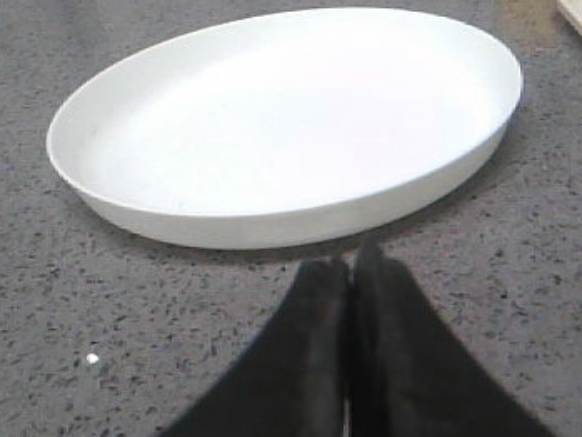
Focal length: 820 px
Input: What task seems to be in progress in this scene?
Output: The gripper seems to be positioned near a shallow white oval dish on a speckled surface, although the exact task is not clear.
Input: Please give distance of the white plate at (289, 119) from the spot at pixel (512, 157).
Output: ~0.100 meters
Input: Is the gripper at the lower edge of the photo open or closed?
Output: The gripper appears to be closed, as its dark fingers meet at the middle.
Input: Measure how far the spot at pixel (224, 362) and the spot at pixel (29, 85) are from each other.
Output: ~0.253 meters
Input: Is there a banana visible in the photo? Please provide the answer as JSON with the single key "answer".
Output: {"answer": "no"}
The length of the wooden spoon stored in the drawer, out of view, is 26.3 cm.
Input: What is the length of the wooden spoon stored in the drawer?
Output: It is 26.3 cm.
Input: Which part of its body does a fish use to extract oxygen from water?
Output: A fish uses its gills to extract oxygen from water.
